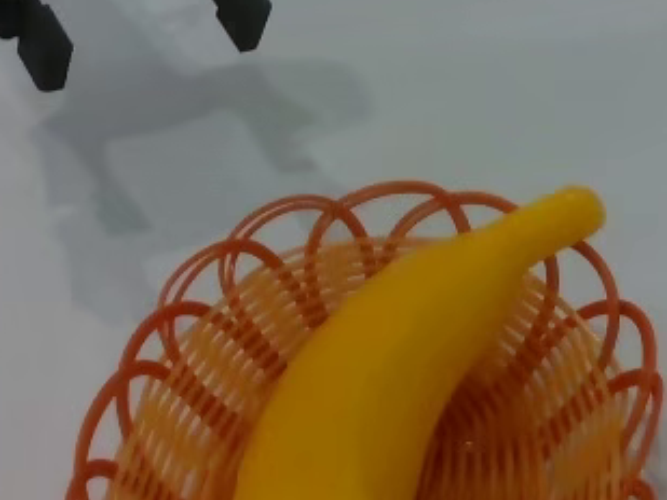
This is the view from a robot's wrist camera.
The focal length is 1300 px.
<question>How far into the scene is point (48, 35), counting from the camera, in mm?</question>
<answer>About 383 mm.</answer>
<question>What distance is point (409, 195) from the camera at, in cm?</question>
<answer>About 44.5 cm.</answer>
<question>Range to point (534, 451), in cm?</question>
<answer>About 33.5 cm.</answer>
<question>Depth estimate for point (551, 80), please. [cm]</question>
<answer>About 50.6 cm.</answer>
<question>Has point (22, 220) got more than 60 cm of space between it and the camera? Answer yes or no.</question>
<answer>No.</answer>
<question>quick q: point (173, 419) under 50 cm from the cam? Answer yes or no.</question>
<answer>Yes.</answer>
